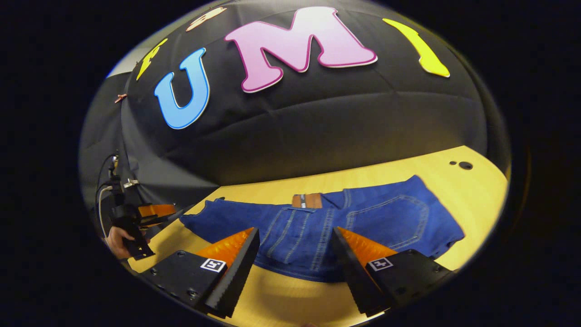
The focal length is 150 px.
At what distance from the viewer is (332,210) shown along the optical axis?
22.3 cm

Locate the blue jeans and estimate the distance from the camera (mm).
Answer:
(327, 227), 192 mm

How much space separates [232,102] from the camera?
0.323 metres

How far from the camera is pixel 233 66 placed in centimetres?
25.9

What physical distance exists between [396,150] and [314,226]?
32.4 cm

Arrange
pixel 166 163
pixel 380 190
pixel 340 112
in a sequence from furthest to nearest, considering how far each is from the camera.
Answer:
pixel 166 163 > pixel 340 112 > pixel 380 190

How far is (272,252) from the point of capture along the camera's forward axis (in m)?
0.179

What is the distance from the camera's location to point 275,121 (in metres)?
0.344

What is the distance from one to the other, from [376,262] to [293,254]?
137mm

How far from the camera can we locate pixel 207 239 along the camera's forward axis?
241mm

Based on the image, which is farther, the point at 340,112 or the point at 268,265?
the point at 340,112

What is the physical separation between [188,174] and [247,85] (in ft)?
1.554

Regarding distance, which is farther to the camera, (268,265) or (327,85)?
(327,85)

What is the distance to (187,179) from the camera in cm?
51.3

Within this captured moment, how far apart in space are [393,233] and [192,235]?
1.354 ft

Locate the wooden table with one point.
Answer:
(472, 190)

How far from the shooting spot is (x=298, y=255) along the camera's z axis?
0.538ft

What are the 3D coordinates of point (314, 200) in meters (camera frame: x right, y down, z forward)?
(0.044, 0.072, 0.269)

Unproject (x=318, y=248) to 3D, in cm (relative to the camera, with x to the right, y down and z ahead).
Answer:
(3.7, 12.3, 16.4)
